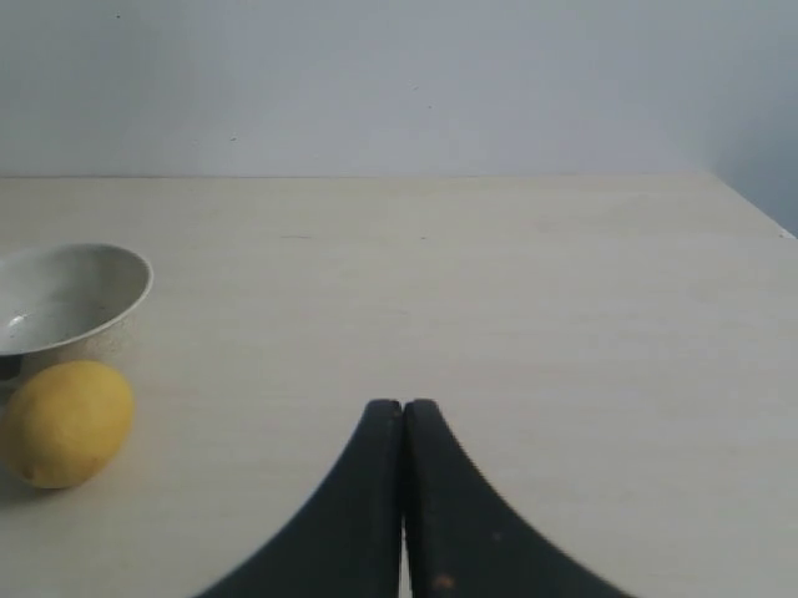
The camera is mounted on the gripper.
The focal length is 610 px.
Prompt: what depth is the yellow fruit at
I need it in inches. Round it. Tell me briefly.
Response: Roughly 12 inches from the viewpoint.

